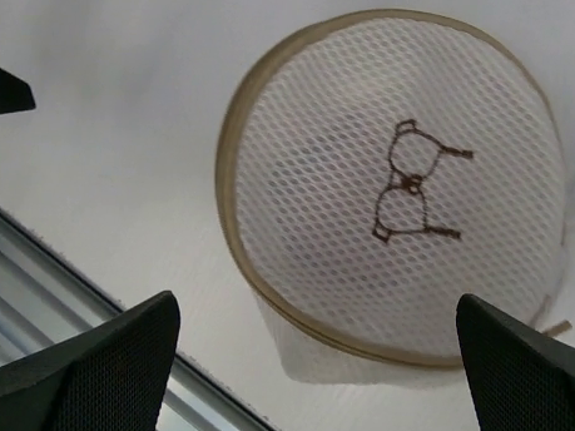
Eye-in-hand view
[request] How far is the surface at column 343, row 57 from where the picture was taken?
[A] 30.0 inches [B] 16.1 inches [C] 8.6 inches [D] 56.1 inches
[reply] [C]
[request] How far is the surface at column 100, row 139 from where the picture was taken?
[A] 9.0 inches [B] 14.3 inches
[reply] [B]
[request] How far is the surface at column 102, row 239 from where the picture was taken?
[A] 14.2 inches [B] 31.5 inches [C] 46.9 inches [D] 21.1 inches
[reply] [A]
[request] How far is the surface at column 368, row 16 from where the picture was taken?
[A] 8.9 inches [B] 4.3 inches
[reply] [A]
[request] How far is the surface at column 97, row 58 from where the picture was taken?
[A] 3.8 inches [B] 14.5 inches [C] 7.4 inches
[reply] [B]
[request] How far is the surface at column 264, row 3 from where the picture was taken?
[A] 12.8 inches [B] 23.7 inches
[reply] [A]
